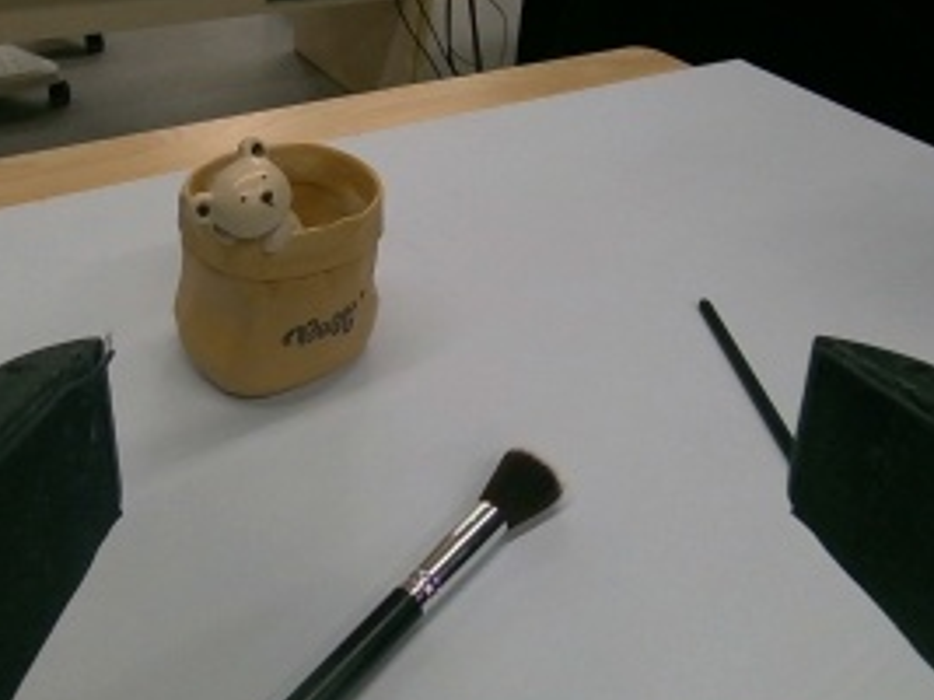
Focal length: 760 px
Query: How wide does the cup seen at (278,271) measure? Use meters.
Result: 0.073 meters wide.
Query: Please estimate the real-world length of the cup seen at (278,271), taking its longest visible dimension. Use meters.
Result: 0.103 meters, roughly.
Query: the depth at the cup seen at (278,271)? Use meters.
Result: Roughly 0.273 meters.
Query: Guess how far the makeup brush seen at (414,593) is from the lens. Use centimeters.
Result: 24.0 centimeters from the camera.
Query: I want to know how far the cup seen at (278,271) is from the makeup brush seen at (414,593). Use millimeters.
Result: I'd say 119 millimeters.
